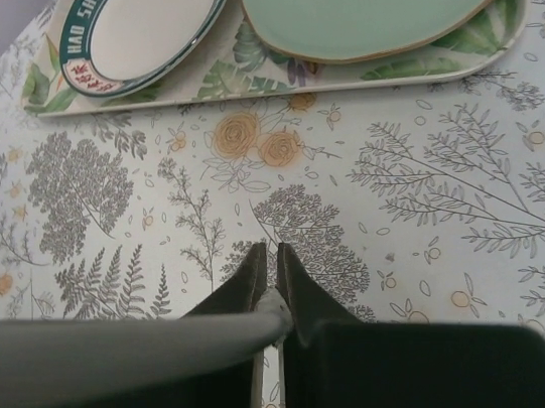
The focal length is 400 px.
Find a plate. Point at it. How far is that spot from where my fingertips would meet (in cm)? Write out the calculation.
Where the fingertips would meet: pixel (272, 253), depth ~ 14.9 cm
Plate: pixel (323, 9), depth ~ 27.9 cm
Forward = object depth - fingertip depth = 27.9 - 14.9 = 13.0 cm
Right of the fingertips ~ 3.5 cm
Down from the fingertips ~ -15.6 cm
Straight-line distance = sqrt(forward**2 + right**2 + down**2) = sqrt(13.0**2 + 3.5**2 + (-15.6)**2) = 20.6 cm
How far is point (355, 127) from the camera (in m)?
0.26
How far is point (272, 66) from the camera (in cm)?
29.5
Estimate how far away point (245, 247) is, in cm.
26.2
